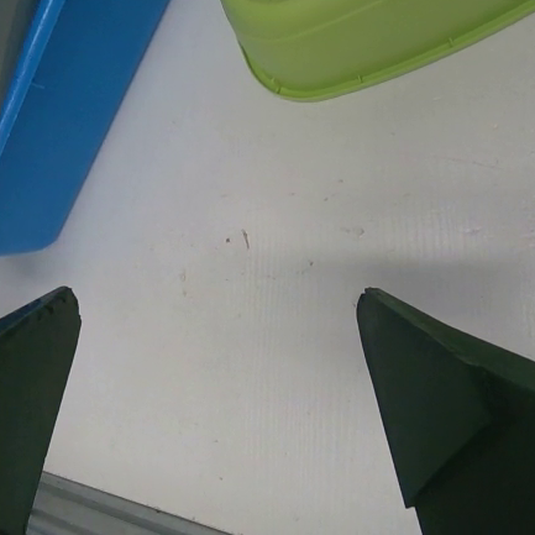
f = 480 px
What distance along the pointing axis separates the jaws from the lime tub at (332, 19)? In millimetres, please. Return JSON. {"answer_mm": 198}
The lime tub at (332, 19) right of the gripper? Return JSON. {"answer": true}
